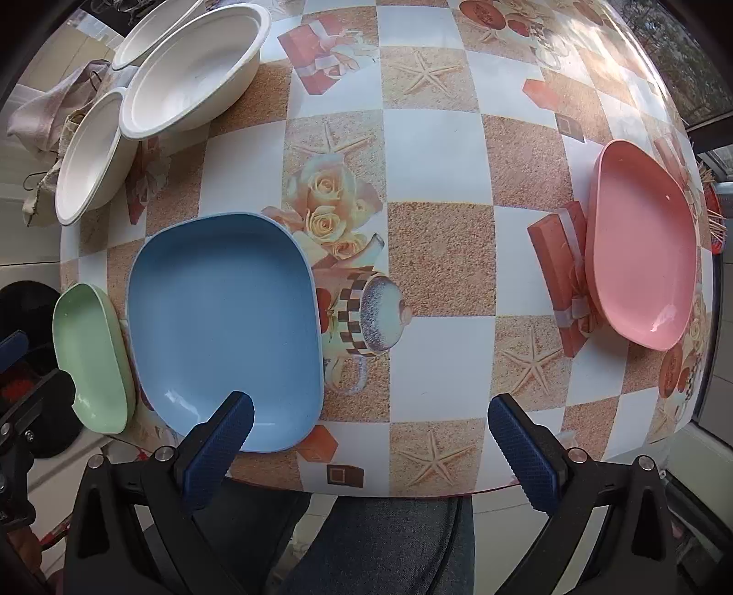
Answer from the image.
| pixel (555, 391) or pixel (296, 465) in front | Pixel (555, 391) |
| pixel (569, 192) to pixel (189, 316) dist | 317 millimetres |
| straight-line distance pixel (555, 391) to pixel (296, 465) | 224 millimetres |
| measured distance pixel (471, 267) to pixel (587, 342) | 119 millimetres |
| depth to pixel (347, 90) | 165 millimetres |
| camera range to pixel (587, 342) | 175 millimetres |
